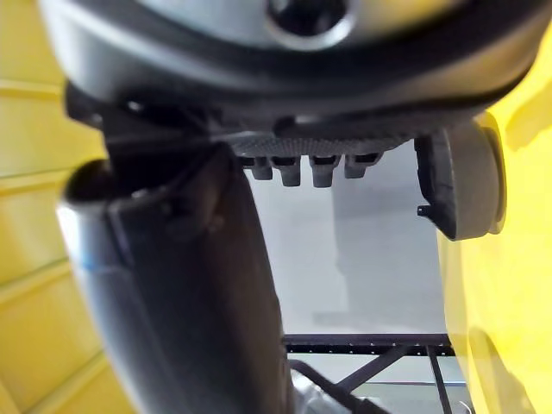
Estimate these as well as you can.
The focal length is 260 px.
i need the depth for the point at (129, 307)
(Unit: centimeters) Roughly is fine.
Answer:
~5 centimeters
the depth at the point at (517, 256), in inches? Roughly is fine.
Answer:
~9 inches
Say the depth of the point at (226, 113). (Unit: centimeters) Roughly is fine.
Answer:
~6 centimeters
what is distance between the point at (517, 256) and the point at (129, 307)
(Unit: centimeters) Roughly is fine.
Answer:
~29 centimeters
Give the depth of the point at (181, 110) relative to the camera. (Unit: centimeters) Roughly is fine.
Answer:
~6 centimeters
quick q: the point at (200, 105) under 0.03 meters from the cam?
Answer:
no
